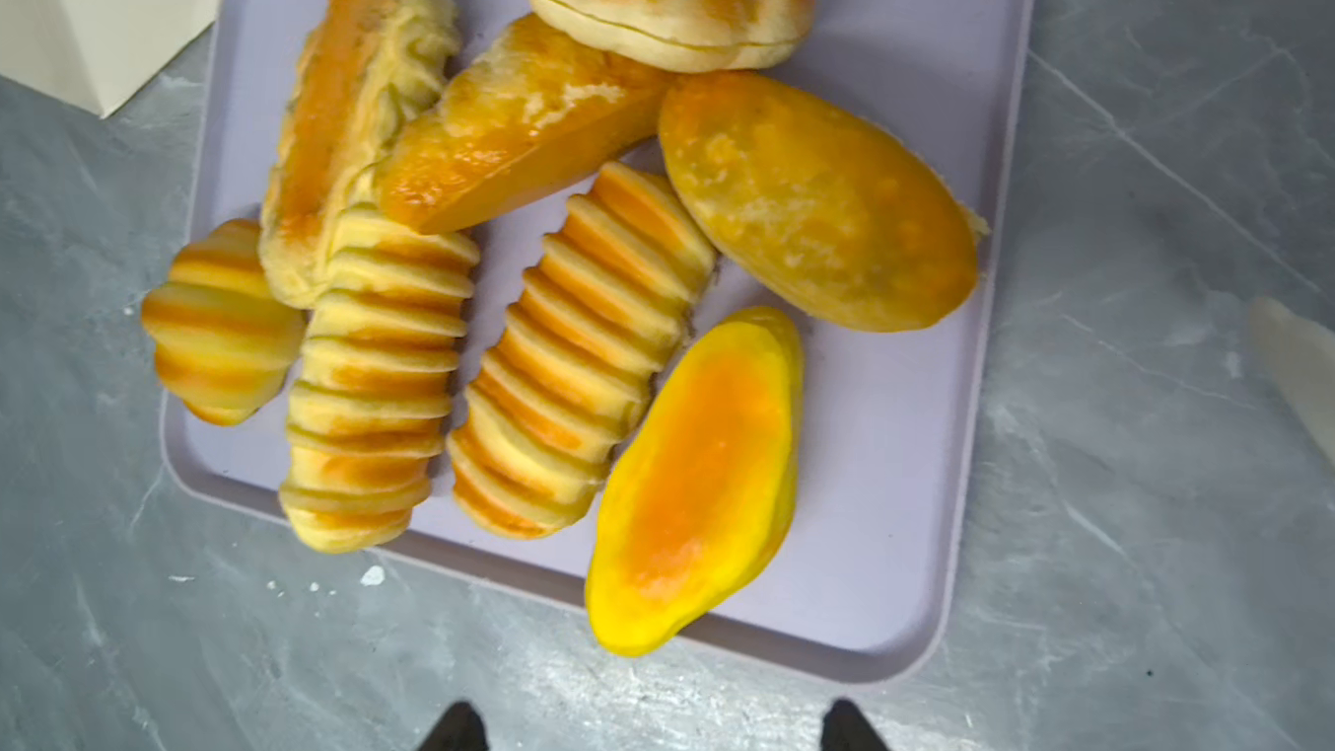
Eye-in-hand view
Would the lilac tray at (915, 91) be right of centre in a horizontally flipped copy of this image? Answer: no
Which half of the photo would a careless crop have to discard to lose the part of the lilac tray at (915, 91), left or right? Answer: right
